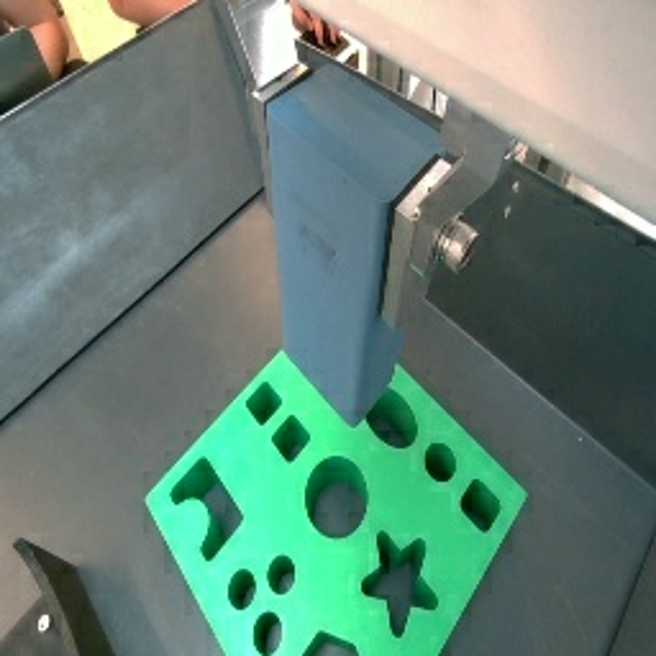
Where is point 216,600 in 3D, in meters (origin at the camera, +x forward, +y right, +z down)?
(0.302, -0.079, 0.156)

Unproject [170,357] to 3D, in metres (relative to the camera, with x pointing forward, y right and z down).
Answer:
(0.466, -0.175, 0.026)

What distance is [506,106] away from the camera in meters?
0.068

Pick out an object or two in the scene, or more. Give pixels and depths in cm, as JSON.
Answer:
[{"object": "board", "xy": [257, 488], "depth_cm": 33.9}]

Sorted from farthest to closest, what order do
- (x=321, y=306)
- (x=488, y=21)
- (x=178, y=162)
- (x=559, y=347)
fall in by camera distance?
1. (x=178, y=162)
2. (x=559, y=347)
3. (x=321, y=306)
4. (x=488, y=21)

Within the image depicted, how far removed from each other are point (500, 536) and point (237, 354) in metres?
0.298

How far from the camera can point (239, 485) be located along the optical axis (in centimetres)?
34.2

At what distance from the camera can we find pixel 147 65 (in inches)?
20.19

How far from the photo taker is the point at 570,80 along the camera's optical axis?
2.37 inches

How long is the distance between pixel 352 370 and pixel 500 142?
0.285ft

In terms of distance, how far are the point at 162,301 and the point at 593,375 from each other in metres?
0.473

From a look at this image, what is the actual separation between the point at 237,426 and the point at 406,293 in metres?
0.275

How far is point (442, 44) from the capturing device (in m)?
0.072

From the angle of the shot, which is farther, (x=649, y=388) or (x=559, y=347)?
(x=559, y=347)

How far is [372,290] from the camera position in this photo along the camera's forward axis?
0.423 feet

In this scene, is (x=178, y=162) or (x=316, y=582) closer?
(x=316, y=582)

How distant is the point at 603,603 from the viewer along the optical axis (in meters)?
0.326

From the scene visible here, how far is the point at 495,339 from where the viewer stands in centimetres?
42.6
